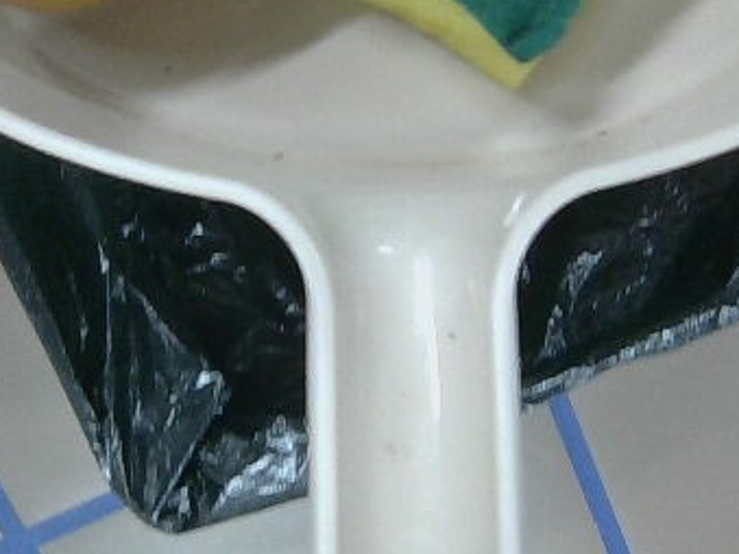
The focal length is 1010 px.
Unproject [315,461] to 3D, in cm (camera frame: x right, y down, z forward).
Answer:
(-0.8, 2.7, 14.7)

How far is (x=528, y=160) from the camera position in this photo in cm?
19.6

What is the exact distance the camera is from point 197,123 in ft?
0.67

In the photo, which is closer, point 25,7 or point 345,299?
point 345,299

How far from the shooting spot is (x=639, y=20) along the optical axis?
0.20 m

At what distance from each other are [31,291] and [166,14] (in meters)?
0.12

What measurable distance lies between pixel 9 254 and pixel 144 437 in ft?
0.22

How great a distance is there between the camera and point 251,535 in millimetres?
432

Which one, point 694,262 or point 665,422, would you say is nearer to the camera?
point 694,262

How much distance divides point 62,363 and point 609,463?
0.841 feet

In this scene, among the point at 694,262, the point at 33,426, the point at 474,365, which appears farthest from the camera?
the point at 33,426

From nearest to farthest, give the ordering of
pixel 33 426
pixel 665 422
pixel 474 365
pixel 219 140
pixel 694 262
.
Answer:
pixel 474 365 → pixel 219 140 → pixel 694 262 → pixel 33 426 → pixel 665 422

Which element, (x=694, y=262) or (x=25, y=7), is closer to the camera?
(x=25, y=7)

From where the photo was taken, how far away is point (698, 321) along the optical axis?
29.4cm

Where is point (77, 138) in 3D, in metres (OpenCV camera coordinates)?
(-0.046, -0.022, 0.158)

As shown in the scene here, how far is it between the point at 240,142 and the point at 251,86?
0.01m

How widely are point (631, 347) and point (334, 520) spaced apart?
173 millimetres

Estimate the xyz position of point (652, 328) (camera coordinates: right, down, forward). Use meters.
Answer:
(0.083, 0.015, 0.298)

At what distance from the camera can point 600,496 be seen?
1.486 feet

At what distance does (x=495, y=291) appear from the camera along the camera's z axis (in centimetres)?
15.0

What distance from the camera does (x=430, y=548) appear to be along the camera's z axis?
14.2 cm

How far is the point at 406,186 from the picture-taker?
0.16 metres

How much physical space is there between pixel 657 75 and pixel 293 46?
0.07 metres
